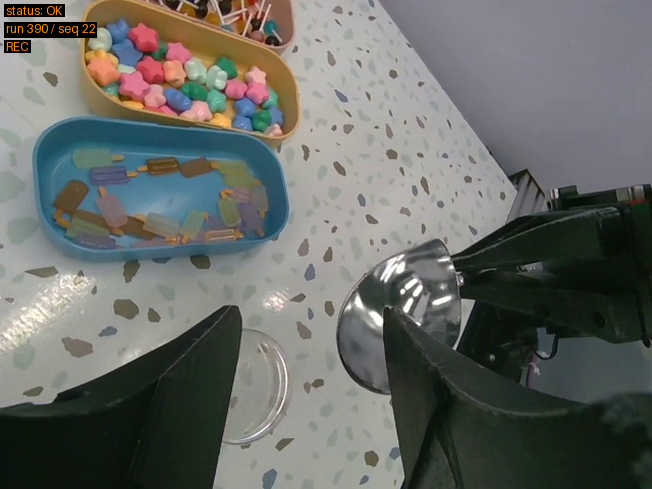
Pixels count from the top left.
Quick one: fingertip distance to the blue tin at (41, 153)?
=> 9.6 inches
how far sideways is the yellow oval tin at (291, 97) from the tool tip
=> 1.2 inches left
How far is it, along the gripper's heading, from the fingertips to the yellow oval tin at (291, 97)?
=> 12.1 inches
